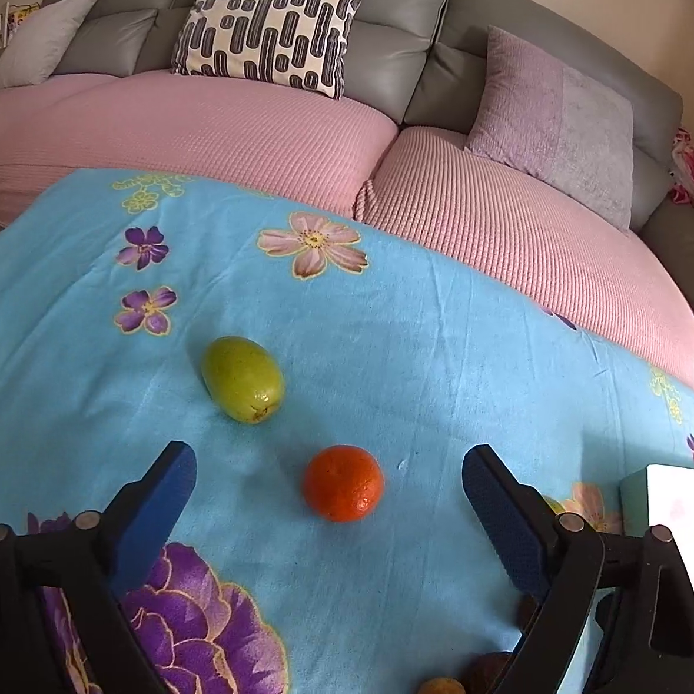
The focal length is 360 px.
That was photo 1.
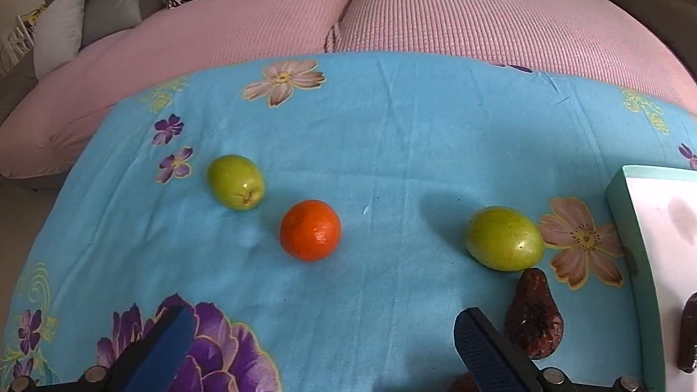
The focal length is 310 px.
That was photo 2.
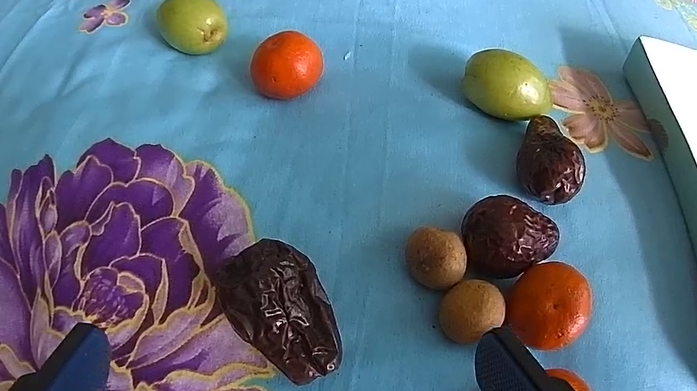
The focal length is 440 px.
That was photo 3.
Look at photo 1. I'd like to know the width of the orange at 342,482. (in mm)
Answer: 40
